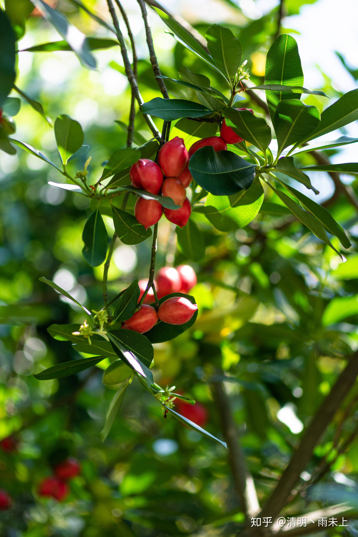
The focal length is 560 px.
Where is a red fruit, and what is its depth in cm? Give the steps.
Position in the image: (176, 310)
Opposite edges: (158, 313), (197, 308)
Size in the image = √((197 − 158)² + (313 − 308)²) = 39 px
Real size ≈ 4.0 cm
Distance from the camera = focal length × real size / size in the image = 560 × 4.0 / 39 = 57.4 cm
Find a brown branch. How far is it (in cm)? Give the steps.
Position in the image: (236, 454)
Opposite edges: (217, 382), (252, 515)
Size in the image = √((252 − 217)² + (515 − 382)²) = 138 px
Real size ≈ 25.4 cm
Distance from the camera = focal length × real size / size in the image = 560 × 25.4 / 138 = 103.1 cm
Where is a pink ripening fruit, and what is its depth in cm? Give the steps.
Position in the image: (173, 157)
Opposite edges: (168, 177), (177, 136)
Size in the image = √((177 − 168)² + (177 − 136)²) = 42 px
Real size ≈ 3.9 cm
Distance from the camera = focal length × real size / size in the image = 560 × 3.9 / 42 = 52.0 cm
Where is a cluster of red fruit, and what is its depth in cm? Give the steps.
Position in the image: (172, 177)
Opposite edges: (136, 217), (239, 108)
Size in the image = √((239 − 136)² + (217 − 108)²) = 150 px
Real size ≈ 14.5 cm
Distance from the camera = focal length × real size / size in the image = 560 × 14.5 / 150 = 54.1 cm
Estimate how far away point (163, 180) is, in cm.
54.4
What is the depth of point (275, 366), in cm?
115.0
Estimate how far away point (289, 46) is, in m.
0.551
